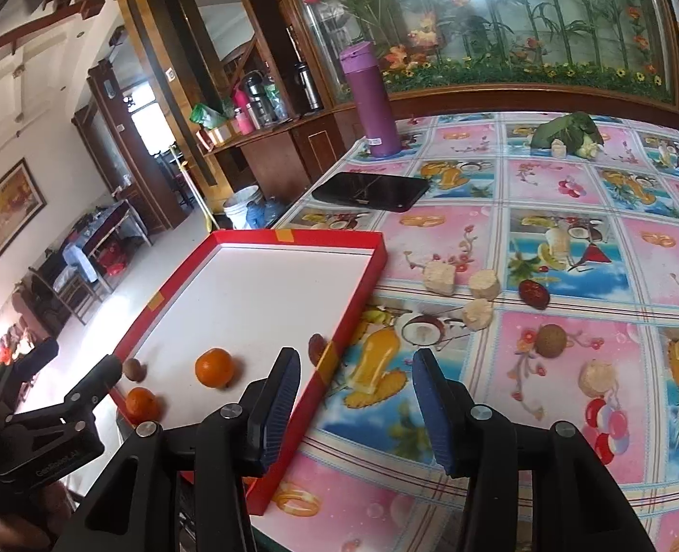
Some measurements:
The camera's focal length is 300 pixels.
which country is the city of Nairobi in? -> Kenya
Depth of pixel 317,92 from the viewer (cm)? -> About 139.5 cm.
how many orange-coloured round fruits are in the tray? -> There are two orange fruits in the tray.
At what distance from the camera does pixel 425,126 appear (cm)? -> About 55.6 cm.
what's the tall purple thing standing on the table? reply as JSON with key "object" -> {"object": "bottle"}
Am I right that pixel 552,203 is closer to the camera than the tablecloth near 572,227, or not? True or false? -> False.
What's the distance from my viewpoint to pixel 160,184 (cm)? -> About 310.3 cm.
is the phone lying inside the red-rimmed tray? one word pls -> No
